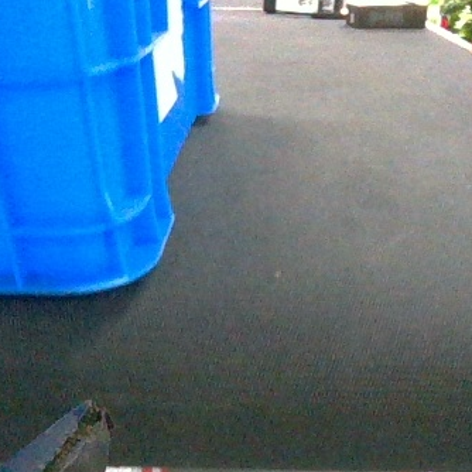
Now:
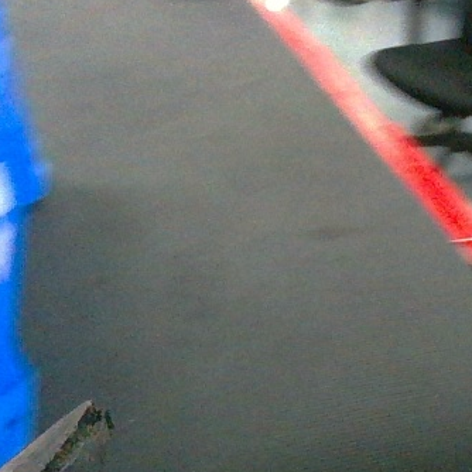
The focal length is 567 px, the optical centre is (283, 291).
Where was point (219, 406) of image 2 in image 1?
[391, 276]
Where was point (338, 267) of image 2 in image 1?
out of view
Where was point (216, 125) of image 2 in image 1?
[396, 93]
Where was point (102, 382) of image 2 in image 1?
[247, 238]
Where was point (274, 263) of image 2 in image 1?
[464, 176]
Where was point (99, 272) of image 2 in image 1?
[259, 164]
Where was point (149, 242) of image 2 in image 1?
[316, 151]
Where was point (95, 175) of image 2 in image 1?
[265, 111]
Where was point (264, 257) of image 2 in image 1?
[451, 172]
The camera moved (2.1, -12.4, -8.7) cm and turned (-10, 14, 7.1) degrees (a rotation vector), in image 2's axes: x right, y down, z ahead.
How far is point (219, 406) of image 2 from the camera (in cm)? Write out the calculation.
Same point in image 1: (391, 276)
Lens distortion: small
With the camera's turn undone = (391, 276) rotated by (10, -14, -7.1) degrees = (243, 171)
Shift in y = 171 - 406 = -235 px
Pixels from centre = 171 - 291 = -120 px
Depth = (focal length * move down - pixels from centre * move ahead) / shift = (567 * (-12.4) - (-120) * (-8.7)) / (-235) = (-7030.8 - 1044) / (-235) = -8074.8 / (-235) = 34.4 cm
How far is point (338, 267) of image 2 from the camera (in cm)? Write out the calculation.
Same point in image 1: out of view, so can't triangulate
Estimated depth: about 44.7 cm
